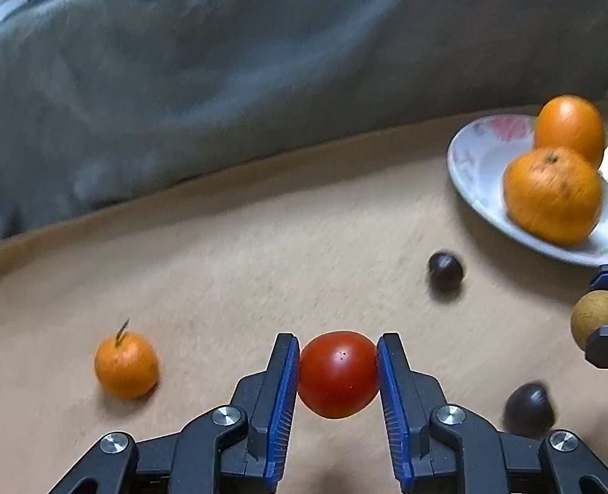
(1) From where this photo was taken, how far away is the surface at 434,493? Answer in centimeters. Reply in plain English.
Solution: In this image, the depth of the surface at 434,493 is roughly 6 cm.
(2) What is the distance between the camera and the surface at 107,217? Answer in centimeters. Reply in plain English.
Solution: From the lens, the surface at 107,217 is about 27 cm away.
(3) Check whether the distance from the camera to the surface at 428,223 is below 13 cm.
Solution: No
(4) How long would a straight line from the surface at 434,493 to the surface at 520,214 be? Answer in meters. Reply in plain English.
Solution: The distance from the surface at 434,493 to the surface at 520,214 is 0.19 m.
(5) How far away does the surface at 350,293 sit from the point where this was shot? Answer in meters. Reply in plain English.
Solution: Relative to the camera, the surface at 350,293 sits at a depth of 0.22 m.
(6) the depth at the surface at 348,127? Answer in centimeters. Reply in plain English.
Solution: The range from the camera to the surface at 348,127 is 28 cm.
